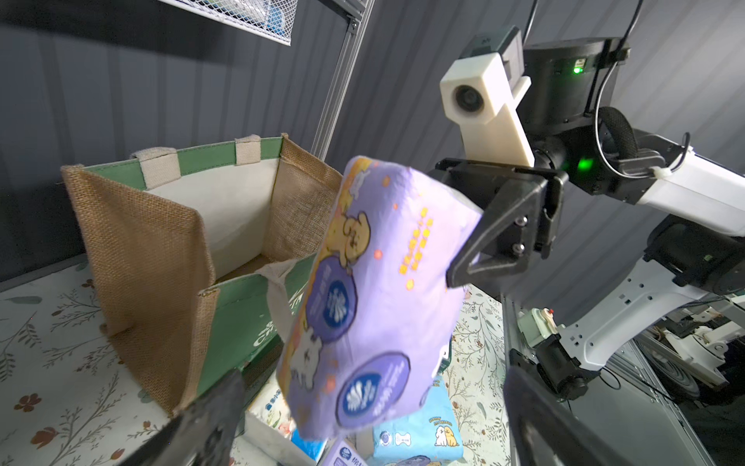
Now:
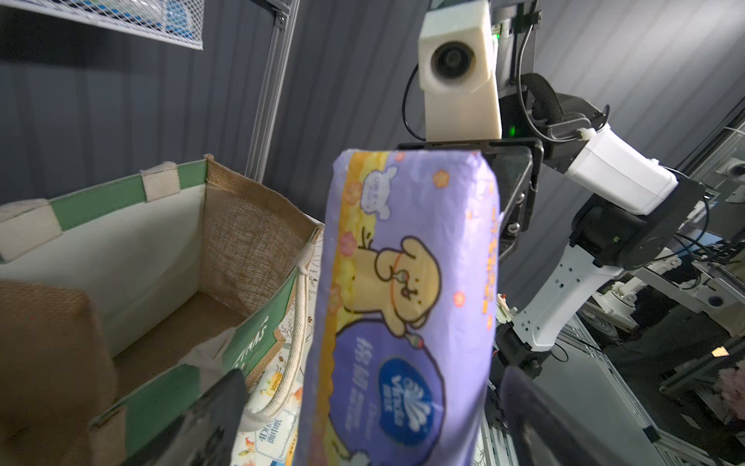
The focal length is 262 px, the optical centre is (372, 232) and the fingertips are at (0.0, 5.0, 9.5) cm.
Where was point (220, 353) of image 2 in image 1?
[283, 275]
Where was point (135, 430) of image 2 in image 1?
[219, 316]
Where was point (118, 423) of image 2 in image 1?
[213, 301]
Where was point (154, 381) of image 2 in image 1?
[238, 280]
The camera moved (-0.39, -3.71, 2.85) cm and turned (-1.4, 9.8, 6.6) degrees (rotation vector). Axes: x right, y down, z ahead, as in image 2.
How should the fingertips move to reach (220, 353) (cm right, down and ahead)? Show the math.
Match in image 1: (283, 275)
Lens distortion: small
Without the rotation = (283, 275) rotated by (1.4, -9.8, -6.6) degrees = (236, 285)
Parallax in y = 285 - 353 = -68 px
Pixels from centre = 285 - 232 = 53 px
Depth = (focal length · move down - pixels from centre · move ahead) / parallax = (262 · (-3.71) - 53 · 2.85) / (-68) = (-972.02 - 151.05) / (-68) = -1123.07 / (-68) = 16.5 cm
Right of the camera ≈ -9.6 cm
Down from the camera ≈ 7.2 cm
From the fingertips = (right, down, depth) - fingertips = (-9.6, 7.2, 16.5) - (0.0, 5.0, 9.5) = (-9.6, 2.2, 7.0) cm
Between the fingers? no
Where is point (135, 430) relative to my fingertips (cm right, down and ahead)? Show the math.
Match in image 1: (219, 316)
Lens distortion: small
Without the rotation = (219, 316) rotated by (1.4, -9.8, -6.6) degrees = (166, 341)
Parallax in y = 341 - 430 = -89 px
Pixels from centre = 341 - 232 = 109 px
Depth = (focal length · move down - pixels from centre · move ahead) / parallax = (262 · (-3.71) - 109 · 2.85) / (-89) = (-972.02 - 310.65) / (-89) = -1282.67 / (-89) = 14.4 cm
Right of the camera ≈ -13.1 cm
Down from the camera ≈ 10.2 cm
From the fingertips = (right, down, depth) - fingertips = (-13.1, 10.2, 14.4) - (0.0, 5.0, 9.5) = (-13.1, 5.2, 4.9) cm
Between the fingers? no
